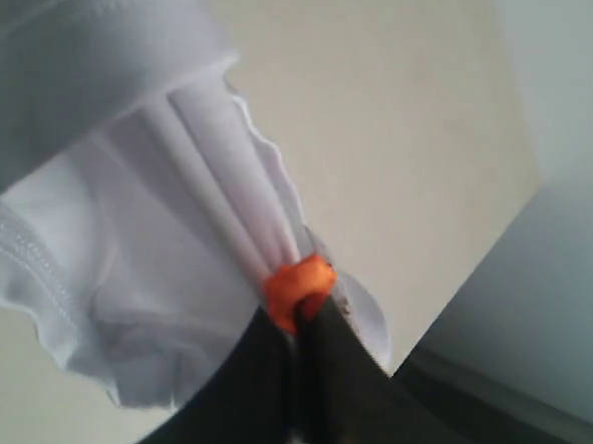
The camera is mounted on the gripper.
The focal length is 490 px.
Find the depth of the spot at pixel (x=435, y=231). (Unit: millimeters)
547mm.
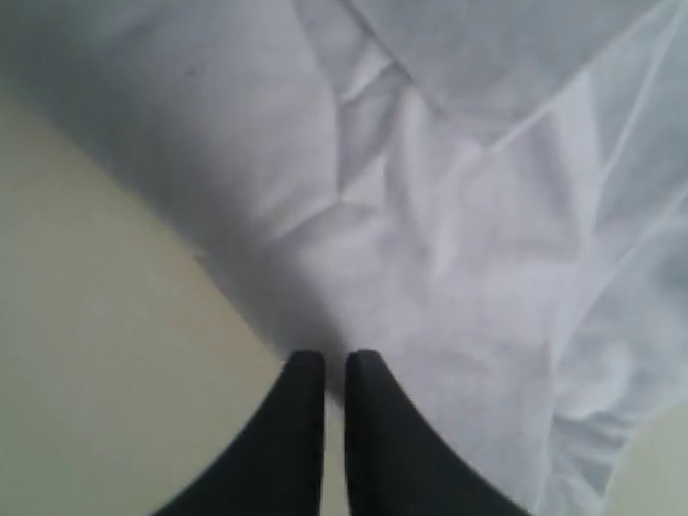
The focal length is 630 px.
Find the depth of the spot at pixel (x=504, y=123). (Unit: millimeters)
148mm.
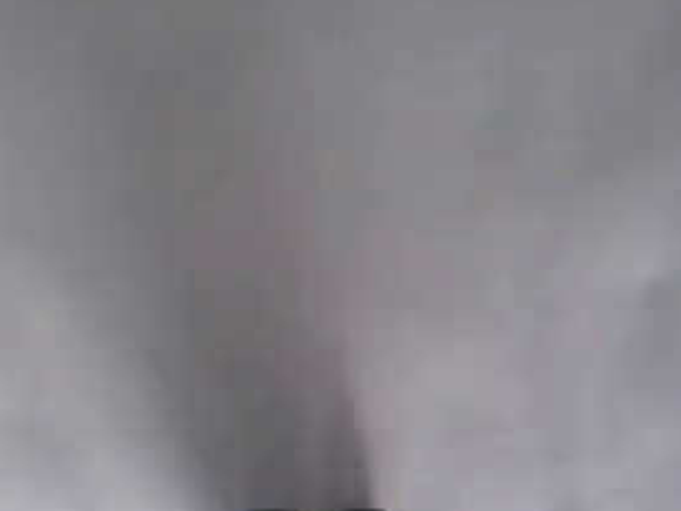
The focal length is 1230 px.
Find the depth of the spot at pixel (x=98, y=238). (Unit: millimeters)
123mm.
